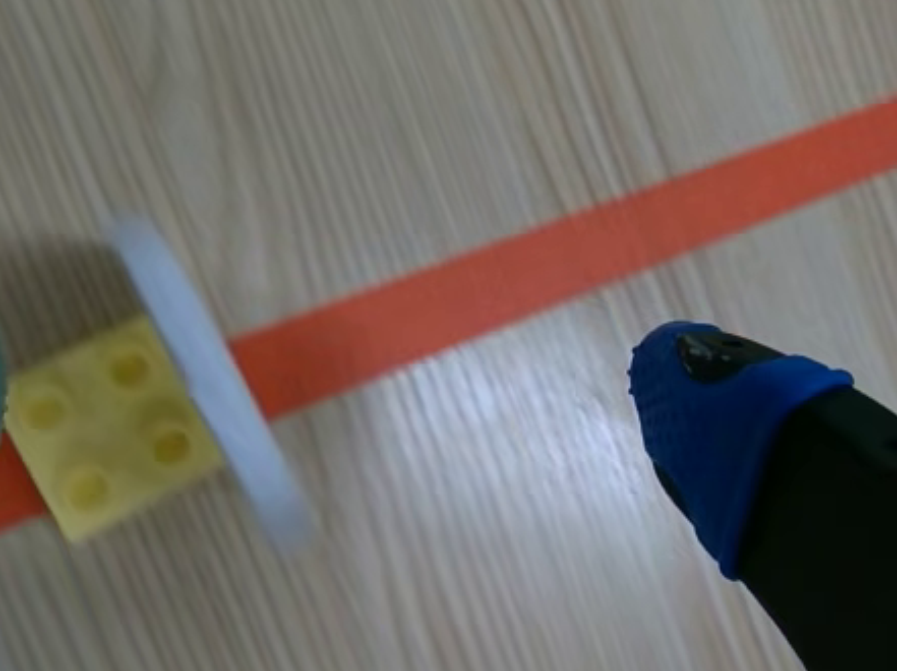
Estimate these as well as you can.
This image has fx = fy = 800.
1. Is the small yellow studded brick seen at (102, 421) over 6.6 cm wide?
A. Yes B. No
B
2. Does the white disc need to be pushed right or left to be horizontally centred in the photo?
A. right B. left
A
3. In the wrist camera's frame, what's the left/right, up/down and forward/back translation from the white disc seen at (184, 322) to the small yellow studded brick seen at (102, 421)?
A. 1.3 cm to the left, then 2.0 cm down, then 1.3 cm back B. 1.3 cm to the left, then 2.0 cm up, then 1.3 cm back
A
4. Would you say the white disc is narrower than 3 cm?
A. No B. Yes
B
